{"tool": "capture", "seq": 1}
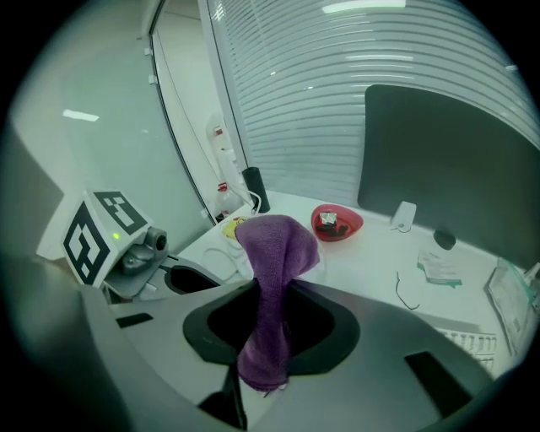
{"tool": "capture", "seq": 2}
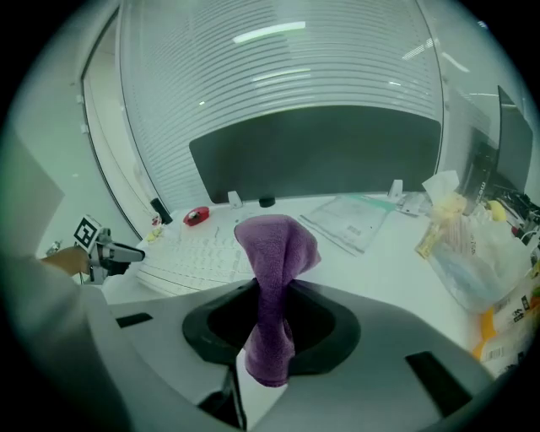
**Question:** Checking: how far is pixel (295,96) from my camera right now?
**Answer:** Close to 281 mm.

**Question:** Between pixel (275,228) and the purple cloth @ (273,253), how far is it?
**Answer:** About 22 mm.

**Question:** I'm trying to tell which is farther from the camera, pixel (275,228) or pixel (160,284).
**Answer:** The farther one is pixel (160,284).

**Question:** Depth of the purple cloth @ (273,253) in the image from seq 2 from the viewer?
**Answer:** About 103 mm.

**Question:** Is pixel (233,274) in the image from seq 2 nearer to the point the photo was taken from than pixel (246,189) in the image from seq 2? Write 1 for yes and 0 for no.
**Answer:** 1

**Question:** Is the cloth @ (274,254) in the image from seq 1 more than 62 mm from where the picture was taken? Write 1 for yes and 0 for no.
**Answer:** 1

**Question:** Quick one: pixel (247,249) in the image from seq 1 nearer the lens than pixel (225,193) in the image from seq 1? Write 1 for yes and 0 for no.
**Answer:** 1

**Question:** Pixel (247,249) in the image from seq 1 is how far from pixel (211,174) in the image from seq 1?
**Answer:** Roughly 1575 mm.

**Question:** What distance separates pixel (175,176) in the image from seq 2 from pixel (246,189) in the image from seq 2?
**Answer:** It's about 389 mm.

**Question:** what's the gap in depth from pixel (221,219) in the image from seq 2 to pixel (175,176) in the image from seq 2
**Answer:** 100 mm farther.

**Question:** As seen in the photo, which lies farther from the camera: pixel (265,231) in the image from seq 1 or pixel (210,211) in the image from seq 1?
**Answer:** Pixel (210,211) in the image from seq 1 is farther.

